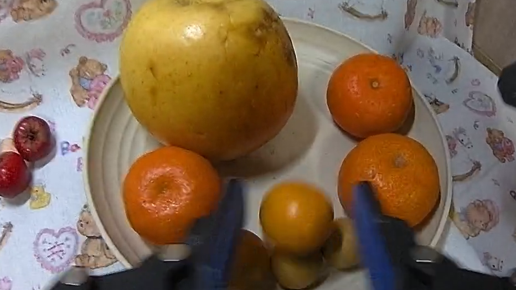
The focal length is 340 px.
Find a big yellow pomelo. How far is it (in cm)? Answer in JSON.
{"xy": [207, 62], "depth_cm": 12.9}
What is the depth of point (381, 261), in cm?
7.8
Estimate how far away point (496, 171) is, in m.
0.218
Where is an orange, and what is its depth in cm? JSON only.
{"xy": [170, 187], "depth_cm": 12.7}
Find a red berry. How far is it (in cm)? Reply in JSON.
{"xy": [31, 134], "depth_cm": 15.0}
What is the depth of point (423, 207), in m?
0.142
